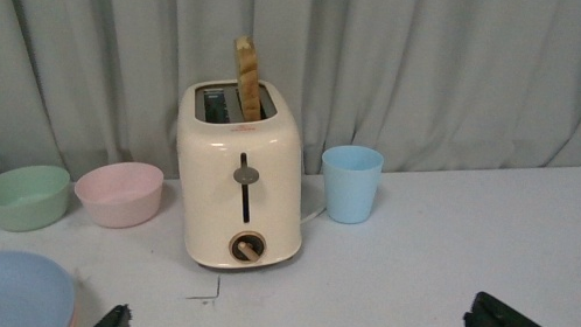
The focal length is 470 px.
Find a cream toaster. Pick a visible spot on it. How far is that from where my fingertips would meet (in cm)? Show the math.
Where the fingertips would meet: at (278, 308), depth ~ 10.0 cm
Cream toaster: at (239, 168), depth ~ 44.0 cm
Forward = object depth - fingertip depth = 44.0 - 10.0 = 34.0 cm
Right of the fingertips ~ -1.0 cm
Down from the fingertips ~ -5.6 cm
Total distance = sqrt(forward**2 + right**2 + down**2) = sqrt(34.0**2 + (-1.0)**2 + (-5.6)**2) = 34.5 cm
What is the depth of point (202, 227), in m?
0.49
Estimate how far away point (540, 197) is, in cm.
65.3
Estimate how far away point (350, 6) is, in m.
0.58
